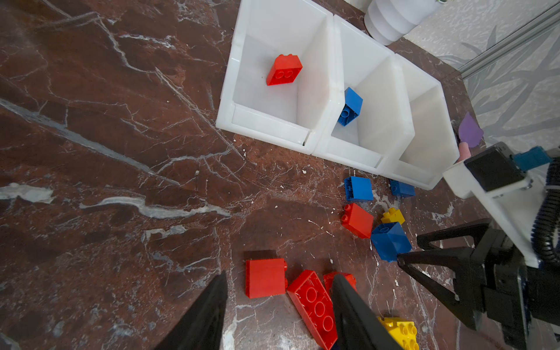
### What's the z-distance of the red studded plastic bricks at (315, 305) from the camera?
Roughly 20.4 cm.

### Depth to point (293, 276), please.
About 22.7 cm from the camera.

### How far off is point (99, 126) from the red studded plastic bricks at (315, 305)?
Somewhere around 27.2 cm.

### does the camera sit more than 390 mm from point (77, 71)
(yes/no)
No

